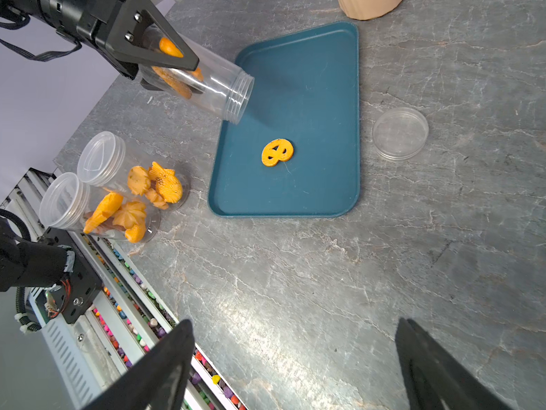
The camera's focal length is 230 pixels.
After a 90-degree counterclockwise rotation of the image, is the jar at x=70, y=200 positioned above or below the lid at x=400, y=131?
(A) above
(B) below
B

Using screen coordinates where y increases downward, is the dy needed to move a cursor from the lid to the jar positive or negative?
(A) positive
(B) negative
A

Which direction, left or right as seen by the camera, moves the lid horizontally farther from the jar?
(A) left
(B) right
B

